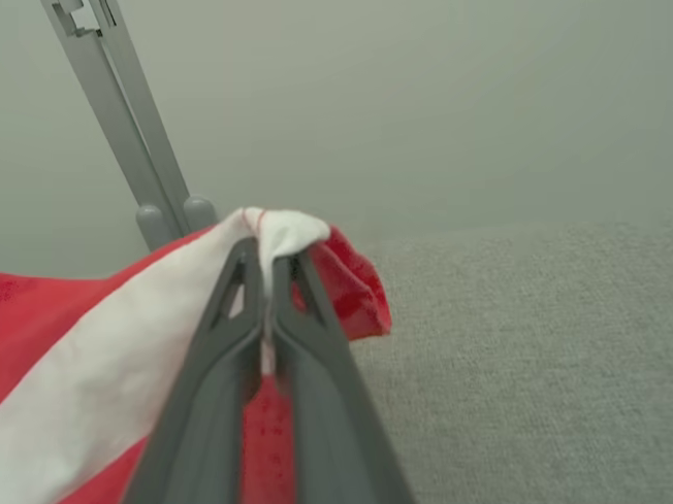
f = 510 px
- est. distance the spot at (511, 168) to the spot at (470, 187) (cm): 4.9
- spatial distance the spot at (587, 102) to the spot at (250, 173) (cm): 37.7
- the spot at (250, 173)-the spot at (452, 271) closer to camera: spot at (452, 271)
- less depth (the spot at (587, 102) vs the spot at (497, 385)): spot at (497, 385)
